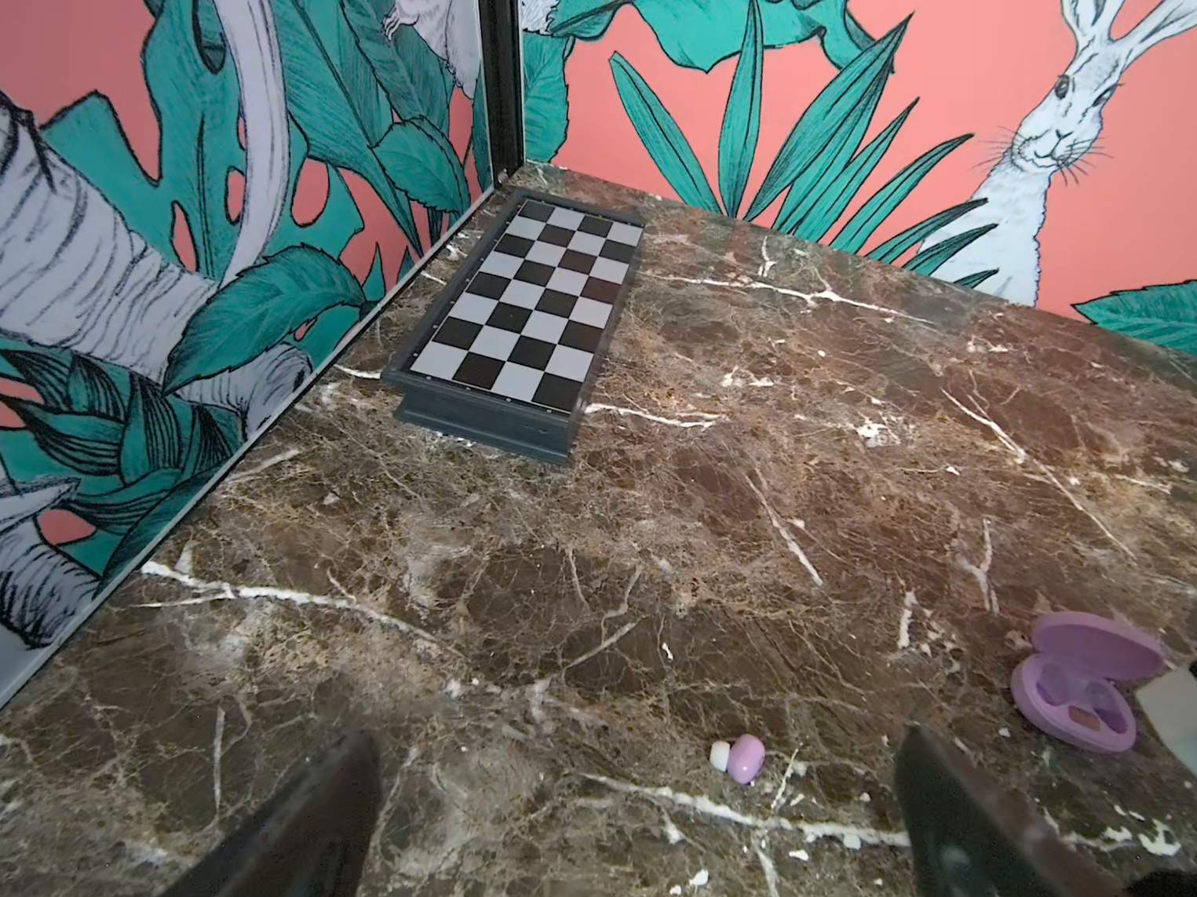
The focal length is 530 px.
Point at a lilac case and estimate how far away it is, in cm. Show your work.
Location: (1089, 652)
Endpoints: (1061, 738), (1108, 620)
Size in pixels = √((1108 - 1061)² + (738 - 620)²) = 127 px
True size ≈ 6.4 cm
Distance = focal length × true size / size in pixels = 530 × 6.4 / 127 = 26.7 cm
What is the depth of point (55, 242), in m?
0.251
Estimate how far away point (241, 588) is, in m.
0.290
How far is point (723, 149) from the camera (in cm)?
57.1
